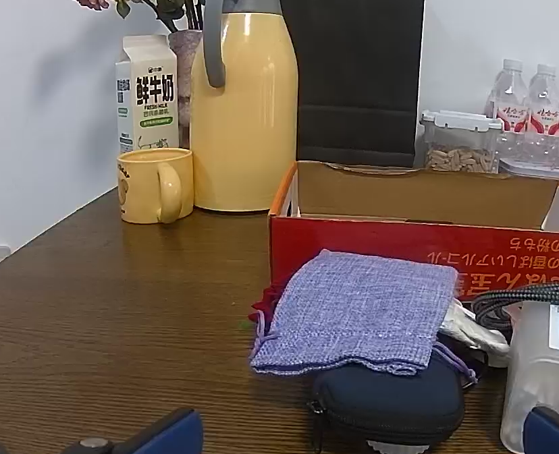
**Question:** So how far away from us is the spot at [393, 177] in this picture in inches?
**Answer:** The distance from the camera to the spot at [393, 177] is 22.7 inches.

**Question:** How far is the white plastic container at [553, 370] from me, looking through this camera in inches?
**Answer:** The range from the camera to the white plastic container at [553, 370] is 7.9 inches.

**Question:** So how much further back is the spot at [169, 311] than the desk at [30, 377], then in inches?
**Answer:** Seen from the camera, the spot at [169, 311] lies further off than the desk at [30, 377] by about 3.4 inches.

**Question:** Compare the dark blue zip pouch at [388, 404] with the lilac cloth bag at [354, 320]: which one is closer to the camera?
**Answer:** Of the two, the dark blue zip pouch at [388, 404] and the lilac cloth bag at [354, 320], the one nearest the camera is the dark blue zip pouch.

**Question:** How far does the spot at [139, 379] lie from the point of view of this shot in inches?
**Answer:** The depth of the spot at [139, 379] is 11.8 inches.

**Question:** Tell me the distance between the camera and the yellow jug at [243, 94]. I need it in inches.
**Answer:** The camera is separated from the yellow jug at [243, 94] by 23.4 inches.

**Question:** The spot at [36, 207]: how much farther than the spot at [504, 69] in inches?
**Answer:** Along the optical axis, the spot at [36, 207] is offset behind the spot at [504, 69] by 8.4 inches.

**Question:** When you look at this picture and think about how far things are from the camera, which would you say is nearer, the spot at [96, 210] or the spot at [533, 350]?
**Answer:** Between the spot at [96, 210] and the spot at [533, 350], the one that comes first in depth is the spot at [533, 350].

